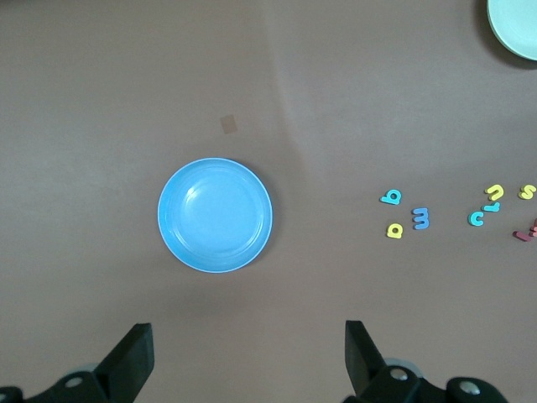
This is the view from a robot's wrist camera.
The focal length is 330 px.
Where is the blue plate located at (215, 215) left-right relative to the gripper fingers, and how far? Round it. Left by 0.09 m.
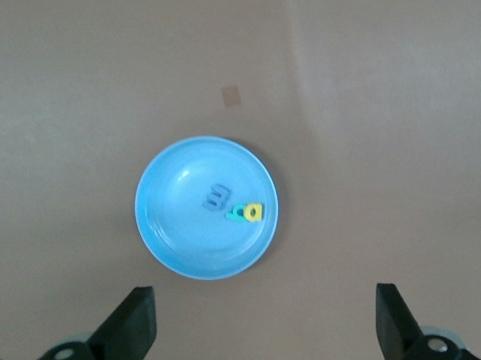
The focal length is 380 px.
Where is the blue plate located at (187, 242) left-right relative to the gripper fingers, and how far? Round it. Left by 0.14 m.
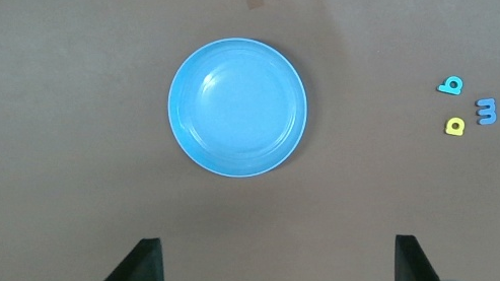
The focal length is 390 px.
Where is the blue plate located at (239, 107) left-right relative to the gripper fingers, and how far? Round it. Left by 0.09 m.
